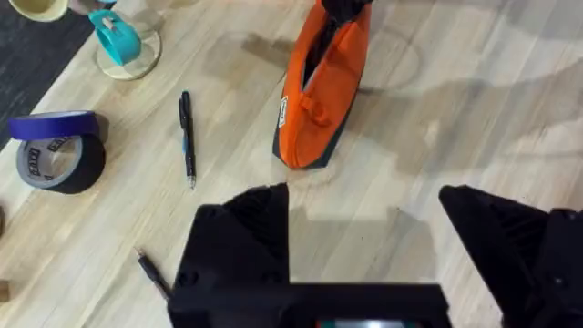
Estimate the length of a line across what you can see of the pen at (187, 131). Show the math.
Real size ≈ 14.3 cm
Opposite edges: (183, 90), (193, 188)
Size in pixels = √((193 - 183)² + (188 - 90)²) = 99 px
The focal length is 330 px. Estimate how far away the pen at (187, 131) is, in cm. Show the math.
Distance from the camera = focal length × real size / size in pixels = 330 × 14.3 / 99 = 47.7 cm
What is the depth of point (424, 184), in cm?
42.2
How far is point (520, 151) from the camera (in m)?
0.419
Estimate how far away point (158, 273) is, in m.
0.426
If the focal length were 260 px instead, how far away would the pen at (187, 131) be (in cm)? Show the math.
Distance from the camera = focal length × real size / size in pixels = 260 × 14.3 / 99 = 37.6 cm
